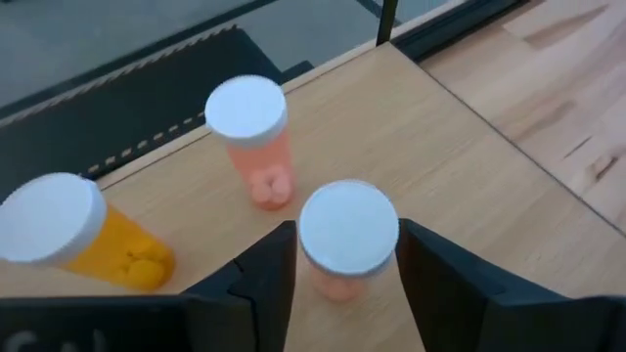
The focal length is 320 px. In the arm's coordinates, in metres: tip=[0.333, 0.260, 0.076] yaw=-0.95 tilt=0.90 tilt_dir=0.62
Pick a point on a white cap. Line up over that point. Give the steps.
White cap: at (349, 230)
Going straight down, the gripper lands at: (345, 234)
Offset right in the picture: about -0.002 m
Offset up in the picture: about -0.010 m
Picture right, in the arm's axes = (cos(yaw), sin(yaw)) = (cos(-0.95), sin(-0.95)) = (0.582, -0.813)
Picture up, in the arm's axes = (-sin(yaw), cos(yaw)) = (0.813, 0.582)
Move = offset right * picture right + offset up * picture up = -0.002 * (0.582, -0.813) + (-0.010) * (0.813, 0.582) = (-0.009, -0.004) m
Target = tip + move = (0.333, 0.260) + (-0.009, -0.004) = (0.324, 0.256) m
Distance to move = sqrt((-0.009)^2 + (-0.004)^2) = 0.010 m
Lined up to begin with (within 0.02 m)? 0.010 < 0.02, so yes
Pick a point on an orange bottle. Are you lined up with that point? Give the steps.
Orange bottle: at (88, 240)
Going straight down, the gripper lands at: (345, 234)
Offset right in the picture: about -0.074 m
Offset up in the picture: about -0.010 m
Picture right, in the arm's axes = (cos(yaw), sin(yaw)) = (cos(-0.95), sin(-0.95)) = (0.582, -0.813)
Picture up, in the arm's axes = (-sin(yaw), cos(yaw)) = (0.813, 0.582)
Move = offset right * picture right + offset up * picture up = -0.074 * (0.582, -0.813) + (-0.010) * (0.813, 0.582) = (-0.051, 0.054) m
Target = tip + move = (0.333, 0.260) + (-0.051, 0.054) = (0.282, 0.314) m
Distance to move = sqrt((-0.051)^2 + 0.054^2) = 0.074 m
Lined up (within 0.02 m)? 0.074 >= 0.02, so no
